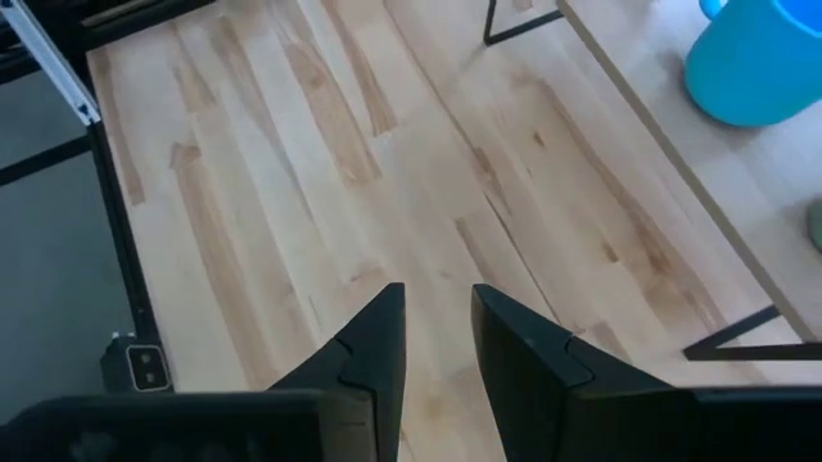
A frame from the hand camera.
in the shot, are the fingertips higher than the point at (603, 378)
yes
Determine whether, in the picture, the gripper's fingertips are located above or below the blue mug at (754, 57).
below
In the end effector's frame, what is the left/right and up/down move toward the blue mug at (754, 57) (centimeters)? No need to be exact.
19 right, 7 up
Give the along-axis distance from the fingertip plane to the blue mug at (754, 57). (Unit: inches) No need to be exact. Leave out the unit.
7
